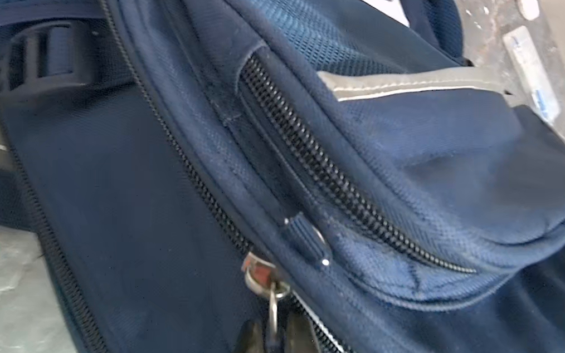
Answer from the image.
Relative to the camera, the spot at <363, 268> sits at a depth of 0.097 metres.
Relative to the camera, the spot at <534, 240> sits at a depth of 0.120 metres.
Relative to the camera, the spot at <314, 213> sits at a depth of 0.098 metres.
Relative to the camera, the spot at <461, 255> sits at a depth of 0.102 metres.
